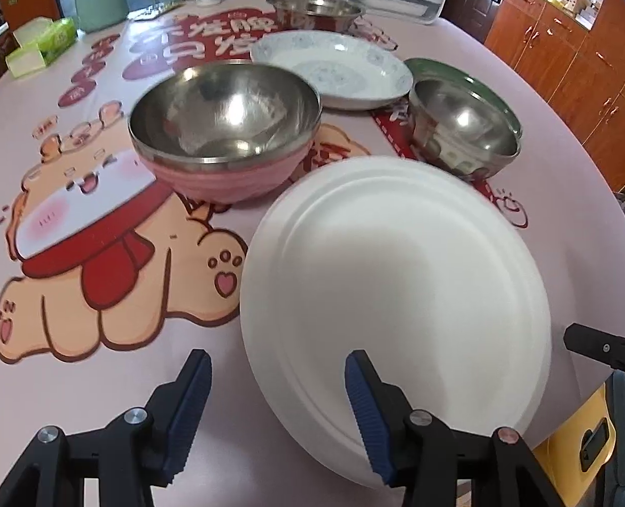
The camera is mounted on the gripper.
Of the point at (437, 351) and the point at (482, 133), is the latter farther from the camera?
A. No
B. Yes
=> B
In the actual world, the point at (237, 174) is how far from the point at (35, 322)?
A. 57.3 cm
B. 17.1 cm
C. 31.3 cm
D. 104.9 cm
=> B
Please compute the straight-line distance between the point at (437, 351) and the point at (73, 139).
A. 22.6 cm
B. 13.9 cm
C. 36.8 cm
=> C
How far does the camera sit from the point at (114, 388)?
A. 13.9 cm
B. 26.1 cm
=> A
